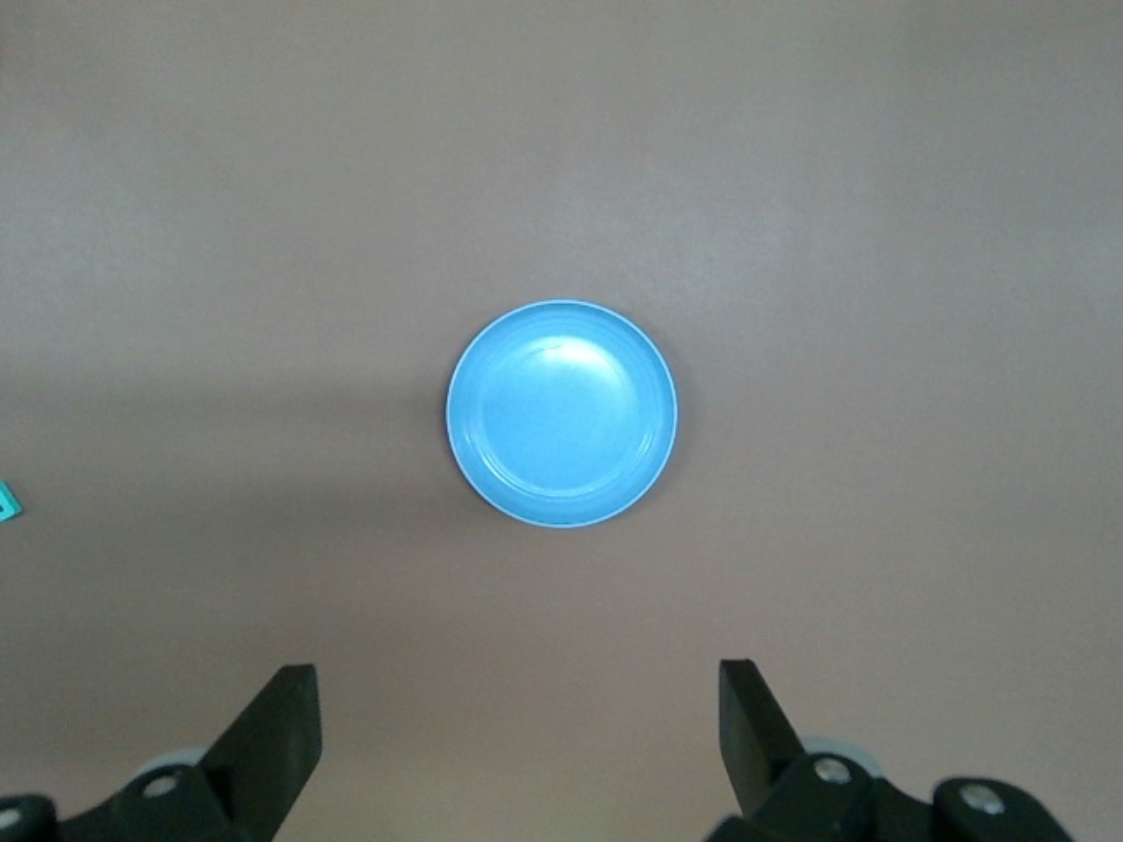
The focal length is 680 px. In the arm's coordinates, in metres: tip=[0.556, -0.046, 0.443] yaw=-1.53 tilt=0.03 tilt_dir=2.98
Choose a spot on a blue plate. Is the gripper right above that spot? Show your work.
Blue plate: pixel (564, 407)
Where the gripper would land: (550, 419)
Error right in the picture ≈ 0.012 m
Error up in the picture ≈ 0.010 m
Picture right, in the arm's axes = (cos(yaw), sin(yaw)) = (cos(-1.53), sin(-1.53)) = (0.041, -0.999)
Picture up, in the arm's axes = (-sin(yaw), cos(yaw)) = (0.999, 0.041)
Move = error right · picture right + error up · picture up = 0.012 · (0.041, -0.999) + 0.010 · (0.999, 0.041) = (0.010, -0.012) m
Goal = tip + move = (0.556, -0.046) + (0.010, -0.012) = (0.566, -0.058) m
Length of the move = √(0.010² + (-0.012)²) = 0.016 m
Lined up (within 0.02 m)? 0.016 < 0.02, so yes
